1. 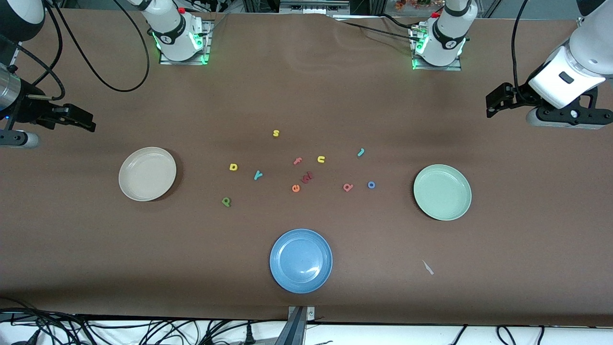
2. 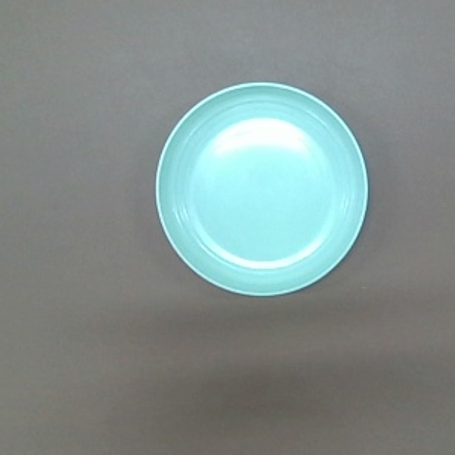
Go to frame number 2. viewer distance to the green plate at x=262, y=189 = 56.2 cm
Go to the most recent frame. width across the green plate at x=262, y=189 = 19.8 cm
